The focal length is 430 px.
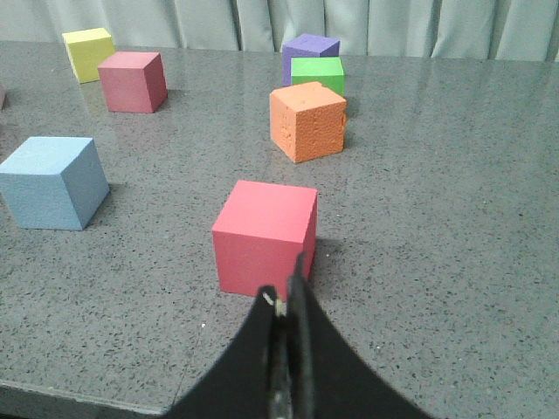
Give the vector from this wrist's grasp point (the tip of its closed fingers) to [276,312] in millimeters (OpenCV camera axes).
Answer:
(-3, -6, -17)

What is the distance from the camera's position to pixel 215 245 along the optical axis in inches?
11.39

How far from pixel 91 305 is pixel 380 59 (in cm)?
59.1

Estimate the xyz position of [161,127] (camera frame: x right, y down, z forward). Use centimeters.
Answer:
(-14.3, -9.0, 53.5)

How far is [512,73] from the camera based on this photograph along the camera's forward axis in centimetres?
64.8

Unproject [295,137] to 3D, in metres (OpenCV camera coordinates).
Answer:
(0.019, -0.063, 0.440)

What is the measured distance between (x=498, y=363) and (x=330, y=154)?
0.871 feet

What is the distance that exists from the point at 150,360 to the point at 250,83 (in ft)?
1.527

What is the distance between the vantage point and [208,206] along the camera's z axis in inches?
15.77

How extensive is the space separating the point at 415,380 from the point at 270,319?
20.2 centimetres

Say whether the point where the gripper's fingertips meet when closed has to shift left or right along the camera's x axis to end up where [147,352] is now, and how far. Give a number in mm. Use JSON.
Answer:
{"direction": "left", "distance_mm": 86}

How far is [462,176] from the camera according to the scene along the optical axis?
16.94 inches

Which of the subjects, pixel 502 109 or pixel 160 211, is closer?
pixel 160 211

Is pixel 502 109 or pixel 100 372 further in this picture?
pixel 502 109

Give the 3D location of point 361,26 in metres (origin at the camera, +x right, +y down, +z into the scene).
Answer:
(0.138, -0.282, 0.707)

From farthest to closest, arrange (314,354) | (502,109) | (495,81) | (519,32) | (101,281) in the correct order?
(519,32) > (495,81) > (502,109) > (101,281) > (314,354)

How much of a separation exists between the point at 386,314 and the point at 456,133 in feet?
0.955

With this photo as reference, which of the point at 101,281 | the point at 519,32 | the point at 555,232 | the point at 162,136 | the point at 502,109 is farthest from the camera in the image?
the point at 519,32

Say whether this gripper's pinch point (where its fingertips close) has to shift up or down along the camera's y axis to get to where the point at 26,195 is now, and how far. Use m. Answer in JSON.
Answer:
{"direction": "up", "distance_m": 0.035}

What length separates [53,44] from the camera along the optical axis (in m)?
0.818

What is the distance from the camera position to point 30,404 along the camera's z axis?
266 mm

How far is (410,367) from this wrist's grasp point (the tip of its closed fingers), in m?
0.182

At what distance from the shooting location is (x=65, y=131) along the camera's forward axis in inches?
20.88

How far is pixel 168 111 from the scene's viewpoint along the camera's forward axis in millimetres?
572

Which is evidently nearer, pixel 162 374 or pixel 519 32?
pixel 162 374

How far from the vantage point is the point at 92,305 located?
31.0 cm

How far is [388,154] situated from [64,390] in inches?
14.29
